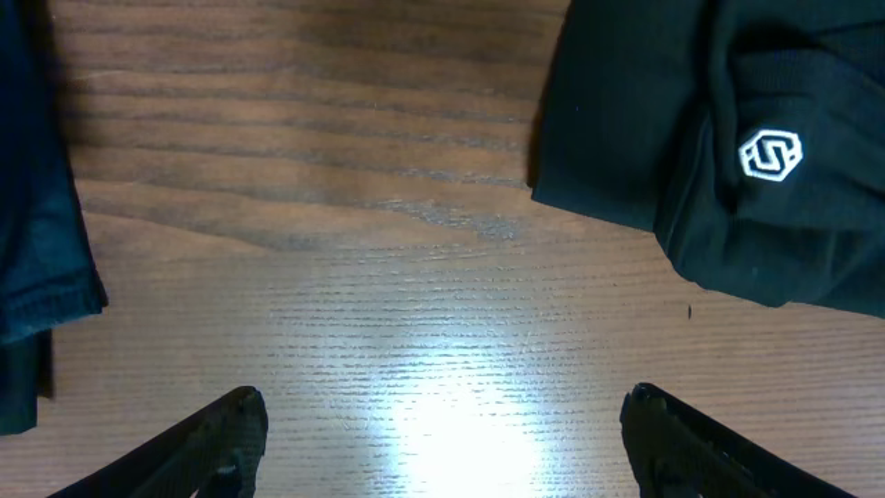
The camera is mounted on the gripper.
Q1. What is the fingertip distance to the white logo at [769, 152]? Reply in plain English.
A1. Straight-line range from the fingertips to the white logo at [769, 152]: 13.9 centimetres.

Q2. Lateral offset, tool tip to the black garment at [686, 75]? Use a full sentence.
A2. To line the gripper up with the black garment at [686, 75], it needs to move 9.4 centimetres to the right.

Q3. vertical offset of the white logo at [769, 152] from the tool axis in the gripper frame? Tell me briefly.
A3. Move 3.6 centimetres up.

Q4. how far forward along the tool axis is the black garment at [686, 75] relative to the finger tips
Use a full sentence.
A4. Ignoring sideways offset, the black garment at [686, 75] is ahead of the fingertips along the gripper's pointing direction by 11.5 centimetres.

